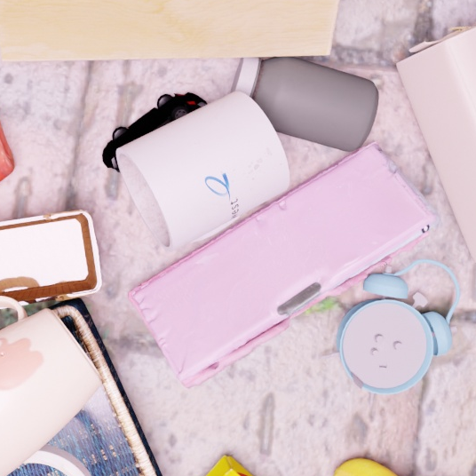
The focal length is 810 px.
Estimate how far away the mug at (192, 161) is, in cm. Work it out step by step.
Edges: (135, 207), (278, 135)
Physical span ≈ 11.9 cm
Apparent span = √((278 − 135)² + (207 − 135)²) = 160 px
Depth = focal length × physical span ÷ apparent span = 810 × 11.9 ÷ 160 = 60.2 cm
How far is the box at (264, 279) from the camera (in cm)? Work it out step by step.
Edges: (156, 342), (407, 183)
Physical span ≈ 22.7 cm
Apparent span = √((407 − 156)² + (342 − 183)²) = 297 px
Depth = focal length × physical span ÷ apparent span = 810 × 22.7 ÷ 297 = 61.9 cm
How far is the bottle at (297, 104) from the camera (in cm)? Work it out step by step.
Edges: (235, 79), (375, 119)
Physical span ≈ 11.3 cm
Apparent span = √((375 − 235)² + (119 − 79)²) = 146 px
Depth = focal length × physical span ÷ apparent span = 810 × 11.3 ÷ 146 = 62.7 cm
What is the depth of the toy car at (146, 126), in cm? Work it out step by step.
Edges: (103, 161), (194, 93)
Physical span ≈ 8.9 cm
Apparent span = √((194 − 103)² + (161 − 93)²) = 114 px
Depth = focal length × physical span ÷ apparent span = 810 × 8.9 ÷ 114 = 63.2 cm
